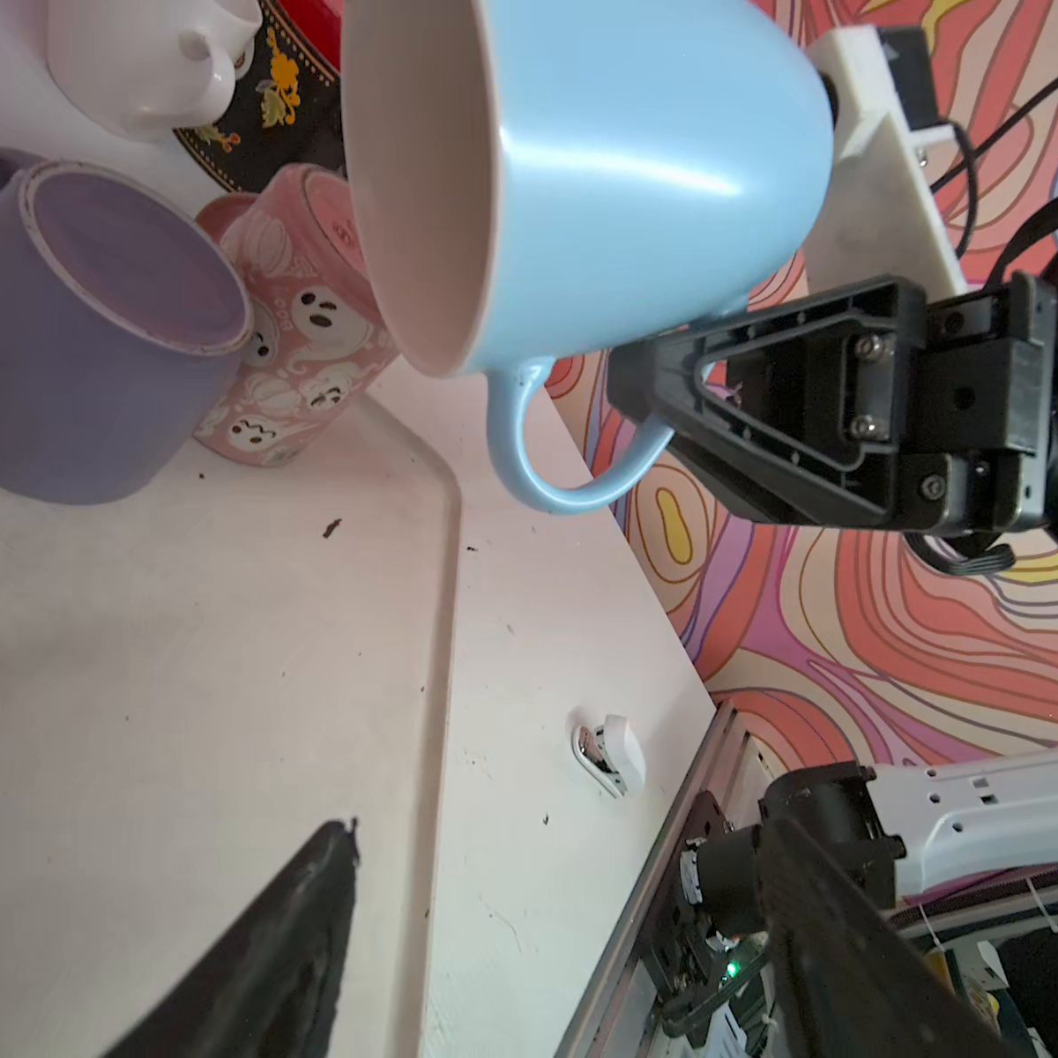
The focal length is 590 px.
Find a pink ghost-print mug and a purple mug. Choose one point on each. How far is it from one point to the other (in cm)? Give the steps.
Pink ghost-print mug: at (302, 337), depth ≈ 26.0 cm
Purple mug: at (73, 337), depth ≈ 18.2 cm
Offset in the image plane ≈ 4.4 cm
Depth offset = 26.0 − 18.2 = 7.8 cm
Distance = √(offset in the image plane² + depth offset²) = √(4.4² + 7.8²) = 9.0 cm
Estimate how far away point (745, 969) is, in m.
0.442
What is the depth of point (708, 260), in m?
0.137
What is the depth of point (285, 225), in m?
0.242
